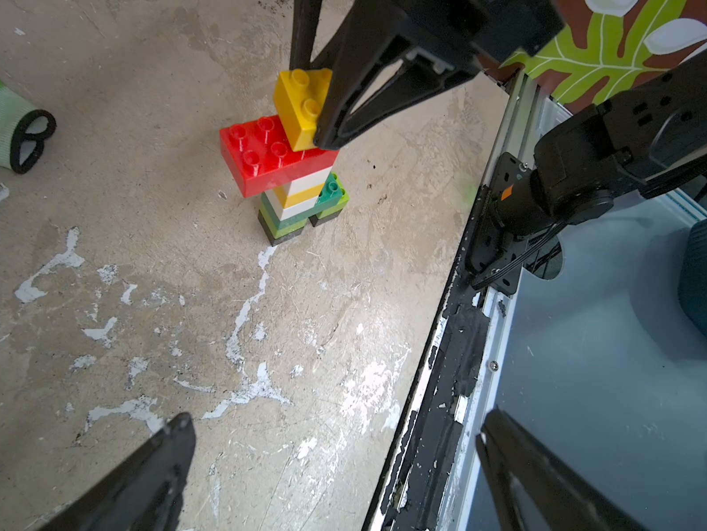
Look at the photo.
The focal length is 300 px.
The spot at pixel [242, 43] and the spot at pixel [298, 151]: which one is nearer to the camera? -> the spot at pixel [298, 151]
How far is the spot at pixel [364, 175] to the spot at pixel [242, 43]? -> about 20.4 centimetres
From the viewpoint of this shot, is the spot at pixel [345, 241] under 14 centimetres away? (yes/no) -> no
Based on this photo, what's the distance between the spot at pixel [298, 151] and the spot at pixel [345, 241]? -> about 15.6 centimetres
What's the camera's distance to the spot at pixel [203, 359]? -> about 24.1 centimetres
